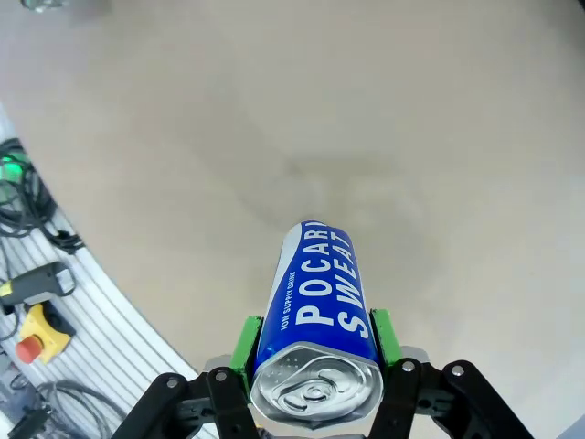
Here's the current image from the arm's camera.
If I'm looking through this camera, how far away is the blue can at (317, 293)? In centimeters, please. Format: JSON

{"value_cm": 12.6}

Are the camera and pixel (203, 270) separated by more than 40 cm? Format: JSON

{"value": false}

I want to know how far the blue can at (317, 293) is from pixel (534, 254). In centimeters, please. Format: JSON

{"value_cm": 27.5}

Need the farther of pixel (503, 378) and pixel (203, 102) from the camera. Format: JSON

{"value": "pixel (503, 378)"}

